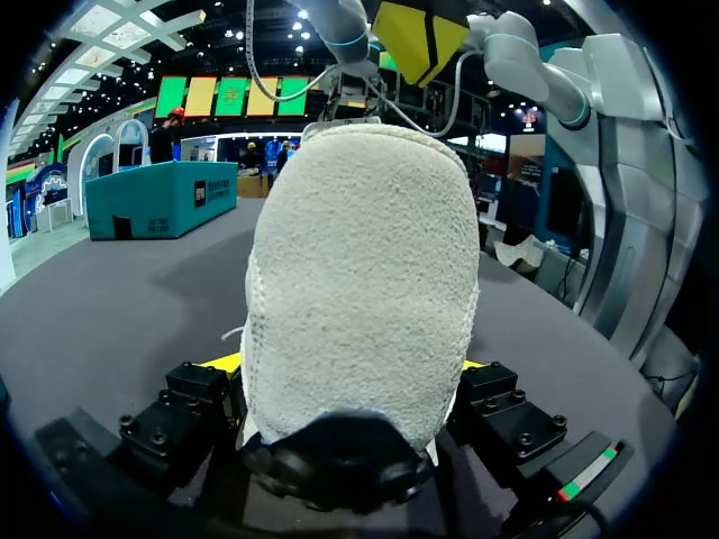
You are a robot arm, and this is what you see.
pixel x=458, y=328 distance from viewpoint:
5.6cm.
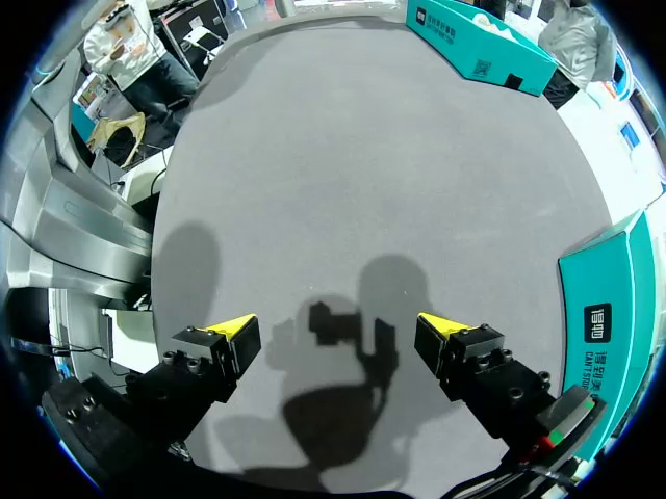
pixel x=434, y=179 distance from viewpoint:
25.6cm.
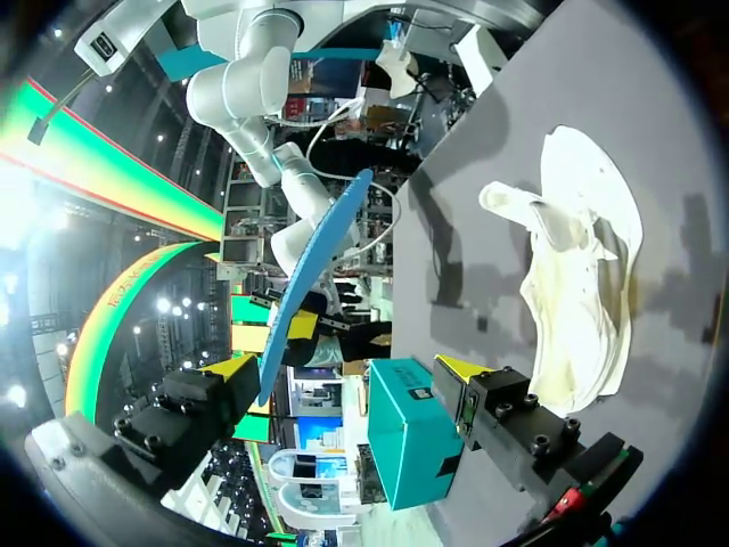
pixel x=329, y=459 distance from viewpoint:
480.5cm.
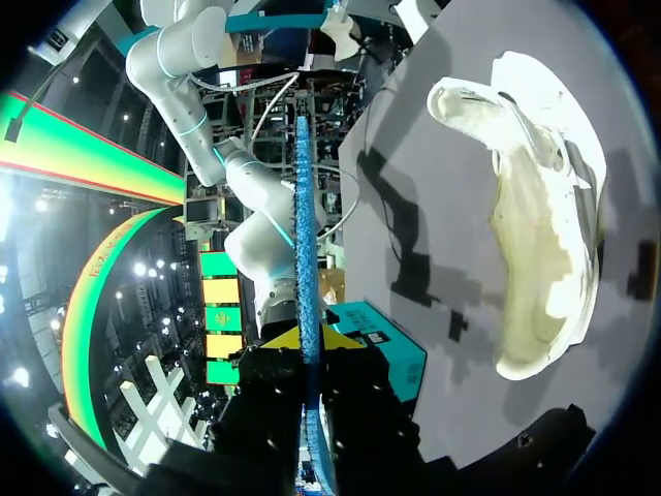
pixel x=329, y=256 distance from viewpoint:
491.6cm.
